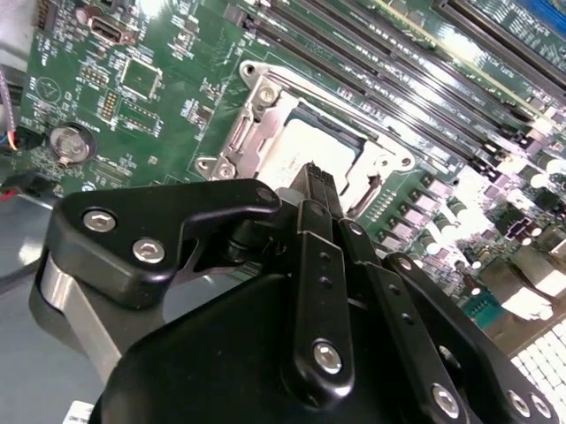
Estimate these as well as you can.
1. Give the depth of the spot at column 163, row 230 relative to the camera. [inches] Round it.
3 inches
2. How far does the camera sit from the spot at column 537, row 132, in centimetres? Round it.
17 centimetres
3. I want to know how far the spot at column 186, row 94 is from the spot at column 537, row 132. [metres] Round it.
0.17 metres
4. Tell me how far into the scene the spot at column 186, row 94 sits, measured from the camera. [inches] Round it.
7 inches
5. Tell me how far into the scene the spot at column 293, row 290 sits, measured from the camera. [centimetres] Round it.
8 centimetres
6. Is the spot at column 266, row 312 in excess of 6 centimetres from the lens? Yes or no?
Yes
